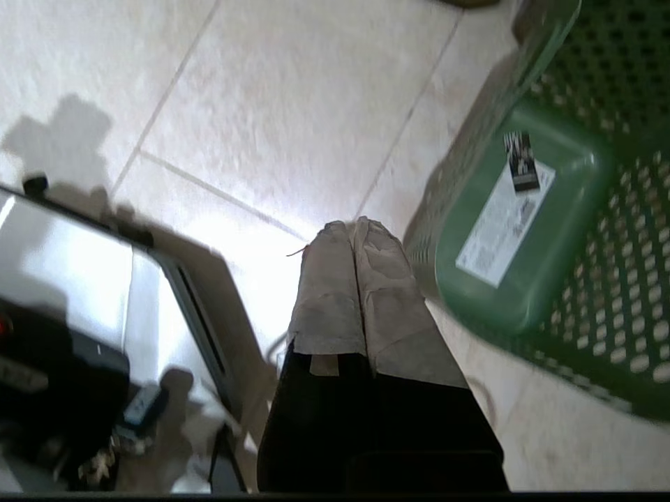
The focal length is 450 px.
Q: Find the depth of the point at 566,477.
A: ~681 millimeters
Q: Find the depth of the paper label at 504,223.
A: ~700 millimeters
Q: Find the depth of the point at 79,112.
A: ~672 millimeters
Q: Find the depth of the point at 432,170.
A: ~693 millimeters
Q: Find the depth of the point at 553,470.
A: ~681 millimeters
